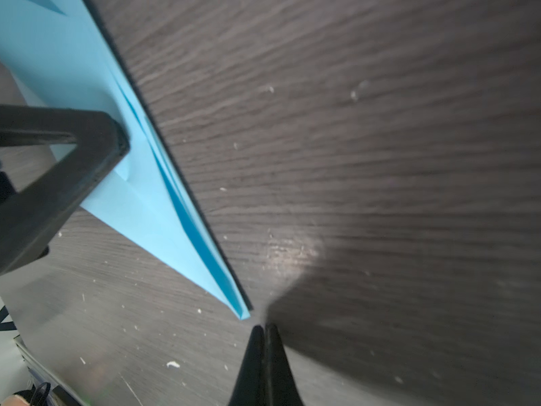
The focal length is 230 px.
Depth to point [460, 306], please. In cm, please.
6.0 centimetres.

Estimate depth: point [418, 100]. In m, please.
0.053 metres.

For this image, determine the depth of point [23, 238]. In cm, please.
8.5 centimetres.

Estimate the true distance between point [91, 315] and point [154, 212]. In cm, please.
16.7 centimetres.

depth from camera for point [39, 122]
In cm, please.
8.5 centimetres.

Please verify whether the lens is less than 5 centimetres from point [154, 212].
No.

